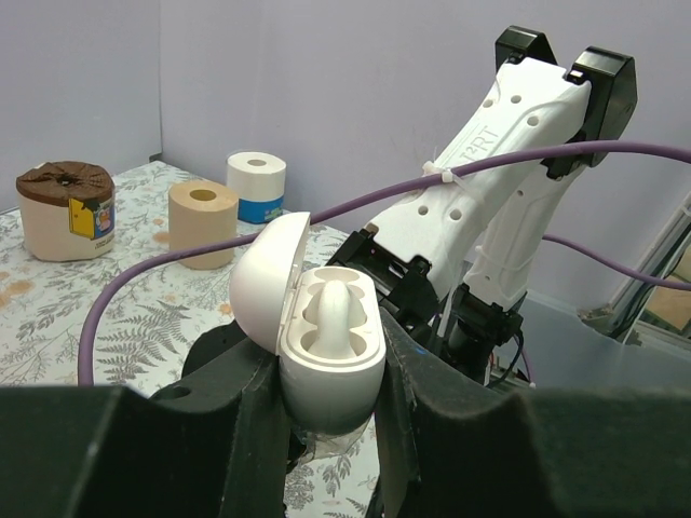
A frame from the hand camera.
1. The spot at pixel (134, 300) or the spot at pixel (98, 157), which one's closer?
spot at pixel (134, 300)
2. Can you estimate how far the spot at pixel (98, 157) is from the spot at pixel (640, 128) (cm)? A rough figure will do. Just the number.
98
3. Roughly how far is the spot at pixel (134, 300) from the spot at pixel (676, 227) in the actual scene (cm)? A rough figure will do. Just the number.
84
